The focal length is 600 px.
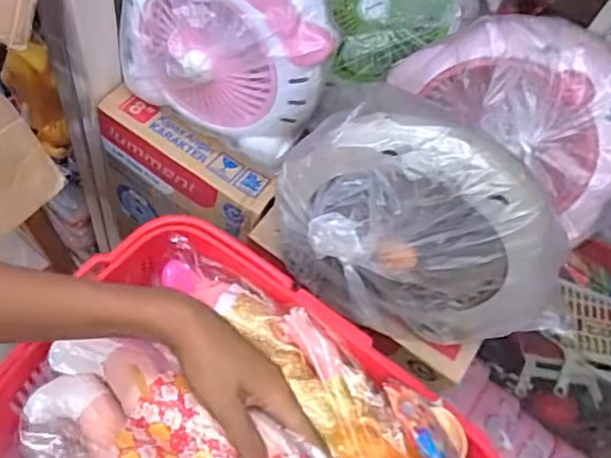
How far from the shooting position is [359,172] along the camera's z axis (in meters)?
0.541

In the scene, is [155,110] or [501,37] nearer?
[501,37]

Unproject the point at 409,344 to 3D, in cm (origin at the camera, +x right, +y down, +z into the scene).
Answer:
(10.7, 12.1, 68.6)

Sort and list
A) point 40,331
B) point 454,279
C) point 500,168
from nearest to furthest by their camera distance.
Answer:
point 40,331 → point 500,168 → point 454,279

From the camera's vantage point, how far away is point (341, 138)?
21.21 inches

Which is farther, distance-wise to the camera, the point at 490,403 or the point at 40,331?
the point at 490,403

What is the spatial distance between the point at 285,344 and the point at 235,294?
64 millimetres

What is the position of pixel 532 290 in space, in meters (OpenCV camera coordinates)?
(0.207, 0.054, 0.607)

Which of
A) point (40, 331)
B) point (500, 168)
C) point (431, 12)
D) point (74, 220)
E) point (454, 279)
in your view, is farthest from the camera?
point (74, 220)

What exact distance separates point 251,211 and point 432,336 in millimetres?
242

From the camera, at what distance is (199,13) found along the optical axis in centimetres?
59.9

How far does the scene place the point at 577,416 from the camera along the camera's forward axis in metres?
1.282

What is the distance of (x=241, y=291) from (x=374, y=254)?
12.9 cm

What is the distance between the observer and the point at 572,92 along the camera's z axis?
0.603 meters

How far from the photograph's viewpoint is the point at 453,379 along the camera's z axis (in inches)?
26.83

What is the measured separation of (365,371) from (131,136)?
42.5cm

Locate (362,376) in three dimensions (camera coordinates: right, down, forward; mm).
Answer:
(46, 128, 560)

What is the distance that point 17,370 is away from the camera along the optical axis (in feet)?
1.641

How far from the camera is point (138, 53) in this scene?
0.679 metres

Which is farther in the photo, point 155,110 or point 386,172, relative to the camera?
point 155,110

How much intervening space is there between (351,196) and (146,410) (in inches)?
9.95

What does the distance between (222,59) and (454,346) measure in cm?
39.4

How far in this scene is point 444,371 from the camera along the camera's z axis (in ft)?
2.243
